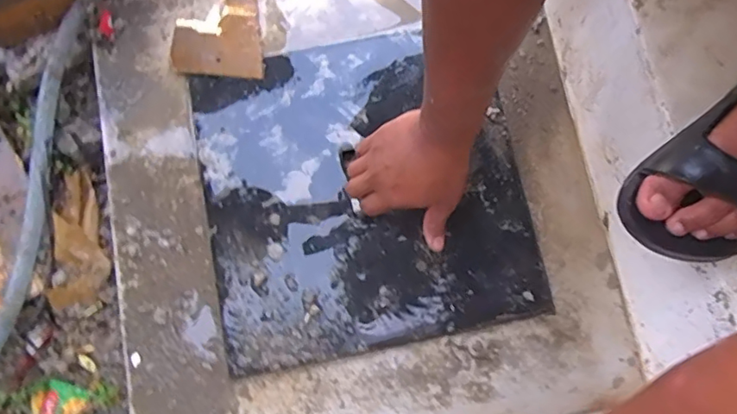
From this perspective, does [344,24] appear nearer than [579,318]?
No

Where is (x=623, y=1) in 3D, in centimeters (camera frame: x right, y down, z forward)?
(21.6, -17.4, 45.4)

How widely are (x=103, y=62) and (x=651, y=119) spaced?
1.881 ft

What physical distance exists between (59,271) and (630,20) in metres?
0.608

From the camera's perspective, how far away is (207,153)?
592 millimetres

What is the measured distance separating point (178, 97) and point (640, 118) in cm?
47.7

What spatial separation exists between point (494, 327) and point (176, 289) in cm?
33.4

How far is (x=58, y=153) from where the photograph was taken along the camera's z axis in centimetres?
63.2

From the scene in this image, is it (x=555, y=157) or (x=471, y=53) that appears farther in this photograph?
(x=555, y=157)

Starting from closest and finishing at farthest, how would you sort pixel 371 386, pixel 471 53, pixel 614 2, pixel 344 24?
pixel 471 53 < pixel 614 2 < pixel 371 386 < pixel 344 24

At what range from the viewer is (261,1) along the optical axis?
630mm

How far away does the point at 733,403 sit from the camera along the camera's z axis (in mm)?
192

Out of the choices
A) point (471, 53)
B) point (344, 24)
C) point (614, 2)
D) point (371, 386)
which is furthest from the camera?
point (344, 24)

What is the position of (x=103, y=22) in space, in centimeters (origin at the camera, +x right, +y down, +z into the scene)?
(-30.4, -21.1, 61.7)

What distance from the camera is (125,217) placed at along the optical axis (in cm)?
58.4

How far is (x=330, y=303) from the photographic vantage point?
0.561 metres

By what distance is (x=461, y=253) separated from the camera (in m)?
0.572

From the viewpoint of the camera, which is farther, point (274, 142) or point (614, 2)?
point (274, 142)

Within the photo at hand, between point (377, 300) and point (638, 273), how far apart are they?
0.257 m

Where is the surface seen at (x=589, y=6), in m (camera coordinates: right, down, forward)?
(0.210, -0.190, 0.508)

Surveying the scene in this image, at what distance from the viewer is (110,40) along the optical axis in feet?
2.035

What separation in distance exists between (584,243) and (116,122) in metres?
0.528

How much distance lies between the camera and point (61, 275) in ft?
1.907
